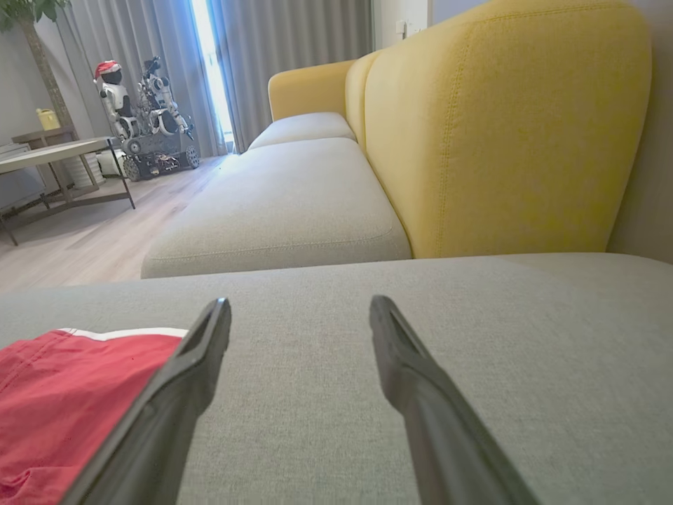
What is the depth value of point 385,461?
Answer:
roughly 224 mm
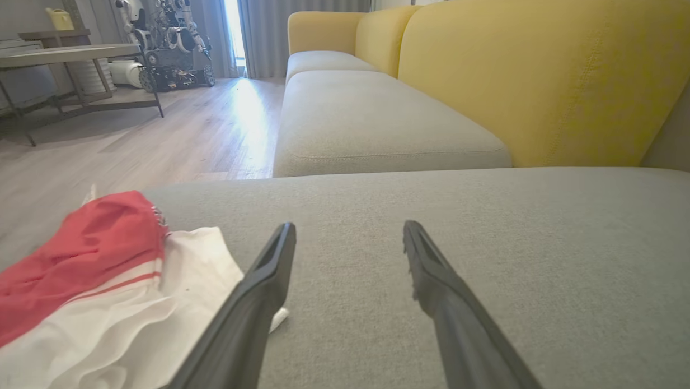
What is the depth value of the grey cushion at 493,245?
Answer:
roughly 265 mm
